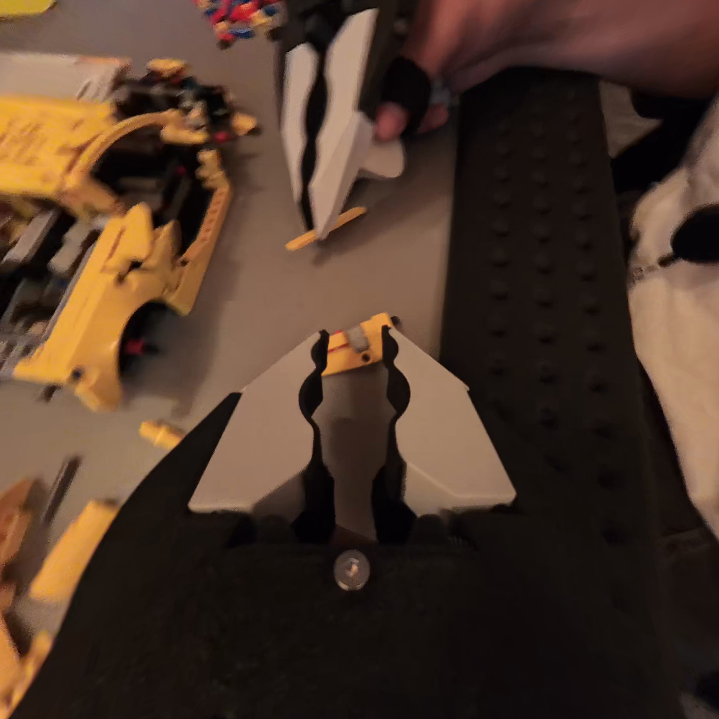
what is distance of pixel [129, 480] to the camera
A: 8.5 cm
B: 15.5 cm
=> B
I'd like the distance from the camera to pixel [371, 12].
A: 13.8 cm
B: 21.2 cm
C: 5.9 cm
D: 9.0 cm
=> A
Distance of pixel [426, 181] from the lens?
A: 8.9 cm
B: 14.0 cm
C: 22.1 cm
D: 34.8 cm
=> C
